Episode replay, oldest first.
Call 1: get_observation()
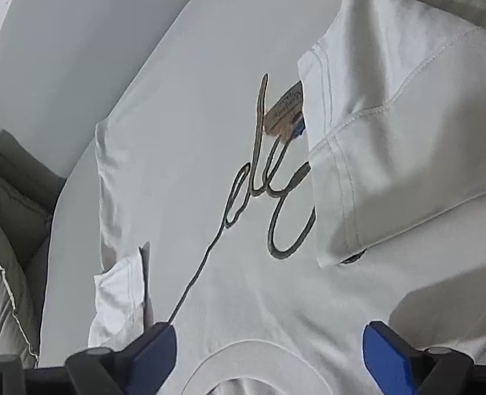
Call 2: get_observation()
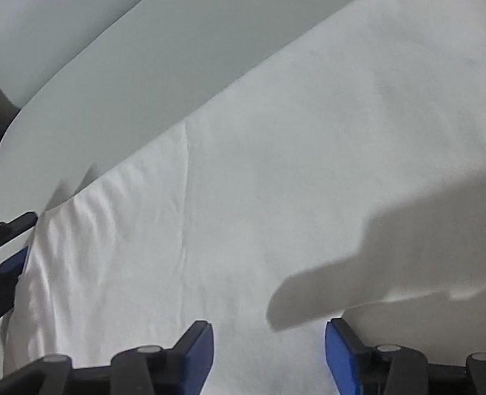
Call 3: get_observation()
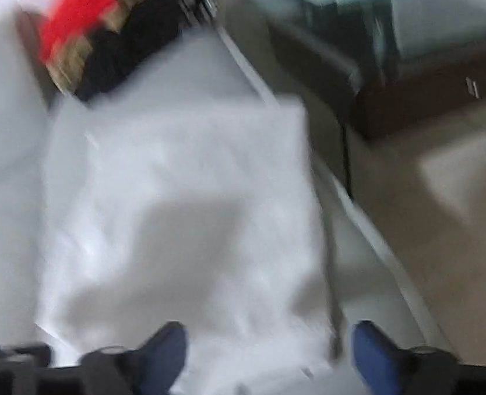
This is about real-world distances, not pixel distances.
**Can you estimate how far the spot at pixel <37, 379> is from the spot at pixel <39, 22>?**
Somewhere around 0.786 m.

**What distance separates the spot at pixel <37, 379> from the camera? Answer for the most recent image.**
Its depth is about 0.077 m.

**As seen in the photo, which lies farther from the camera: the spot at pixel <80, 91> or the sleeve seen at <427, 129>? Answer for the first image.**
The more distant is the spot at pixel <80, 91>.

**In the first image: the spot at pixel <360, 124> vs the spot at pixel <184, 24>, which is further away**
The farther one is the spot at pixel <184, 24>.

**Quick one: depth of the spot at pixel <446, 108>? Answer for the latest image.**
Close to 0.594 m.

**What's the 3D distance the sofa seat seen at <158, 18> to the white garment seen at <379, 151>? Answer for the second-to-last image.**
roughly 0.310 m

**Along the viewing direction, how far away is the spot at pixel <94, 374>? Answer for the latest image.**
Looks like 0.082 m.

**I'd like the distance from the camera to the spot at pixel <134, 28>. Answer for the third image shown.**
Roughly 0.525 m.

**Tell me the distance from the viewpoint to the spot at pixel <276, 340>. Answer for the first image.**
It's about 0.207 m away.

